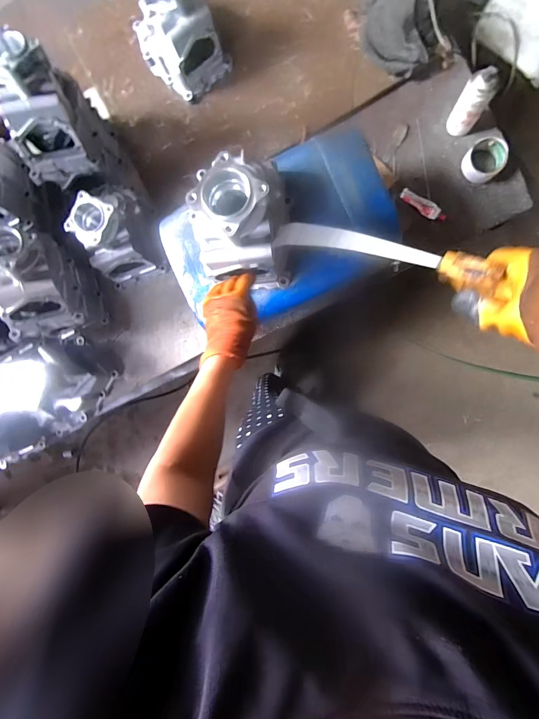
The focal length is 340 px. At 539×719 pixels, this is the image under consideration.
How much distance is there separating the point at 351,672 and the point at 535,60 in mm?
1410

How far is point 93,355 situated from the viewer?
907mm

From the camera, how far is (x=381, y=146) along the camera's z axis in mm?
857

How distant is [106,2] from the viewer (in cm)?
89.7

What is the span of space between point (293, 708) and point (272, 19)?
1.245m

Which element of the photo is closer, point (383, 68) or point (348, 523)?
point (348, 523)

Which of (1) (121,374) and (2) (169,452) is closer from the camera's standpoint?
(2) (169,452)

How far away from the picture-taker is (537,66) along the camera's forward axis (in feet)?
3.024

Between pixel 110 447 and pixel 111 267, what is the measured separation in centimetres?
89.3

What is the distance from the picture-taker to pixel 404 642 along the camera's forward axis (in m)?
0.142

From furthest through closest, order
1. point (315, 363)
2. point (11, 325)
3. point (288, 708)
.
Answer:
point (315, 363) → point (11, 325) → point (288, 708)

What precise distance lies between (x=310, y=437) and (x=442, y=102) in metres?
0.931

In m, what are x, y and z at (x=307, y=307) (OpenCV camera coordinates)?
(0.100, -0.138, 0.892)

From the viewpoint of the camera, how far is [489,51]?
920mm

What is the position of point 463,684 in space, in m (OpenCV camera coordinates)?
(0.076, 0.127, 0.131)

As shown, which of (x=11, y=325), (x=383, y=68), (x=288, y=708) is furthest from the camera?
(x=383, y=68)

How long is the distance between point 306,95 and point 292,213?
17.47 inches

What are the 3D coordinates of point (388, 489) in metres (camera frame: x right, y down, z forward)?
(0.078, 0.086, 0.222)

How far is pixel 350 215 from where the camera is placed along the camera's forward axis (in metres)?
0.644

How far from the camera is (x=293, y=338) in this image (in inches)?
49.99

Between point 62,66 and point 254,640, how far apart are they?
134.3 centimetres

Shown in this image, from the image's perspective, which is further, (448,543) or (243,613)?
(448,543)

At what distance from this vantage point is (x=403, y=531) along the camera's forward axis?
0.204 m
